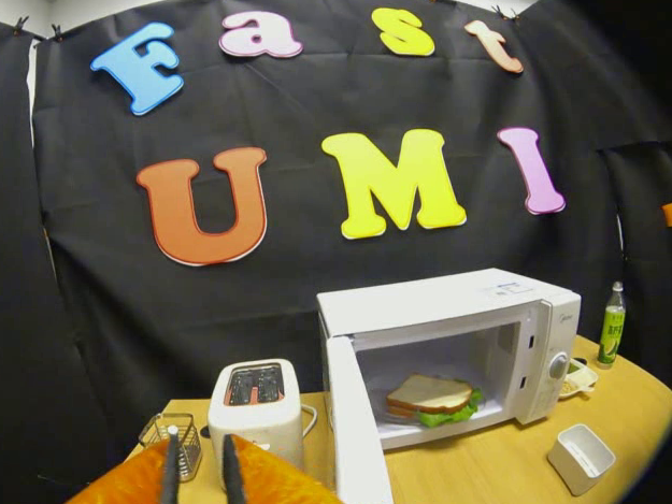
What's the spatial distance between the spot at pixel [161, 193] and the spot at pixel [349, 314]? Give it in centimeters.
roughly 52.3 centimeters
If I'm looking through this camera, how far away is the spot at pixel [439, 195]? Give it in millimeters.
roughly 862 millimeters
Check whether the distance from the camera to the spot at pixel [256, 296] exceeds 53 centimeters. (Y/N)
Y
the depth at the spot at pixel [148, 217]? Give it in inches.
roughly 27.3 inches
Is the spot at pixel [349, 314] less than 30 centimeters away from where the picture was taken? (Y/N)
N
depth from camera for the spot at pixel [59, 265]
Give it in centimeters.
roughly 58.9 centimeters
